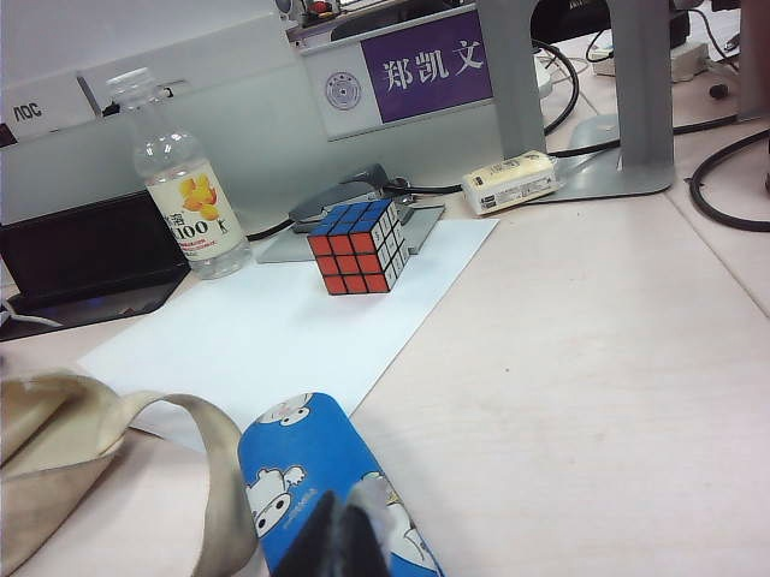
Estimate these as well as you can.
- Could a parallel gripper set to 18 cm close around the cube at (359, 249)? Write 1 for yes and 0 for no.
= 1
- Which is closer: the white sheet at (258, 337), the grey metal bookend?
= white sheet
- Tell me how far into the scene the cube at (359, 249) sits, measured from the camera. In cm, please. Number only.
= 43
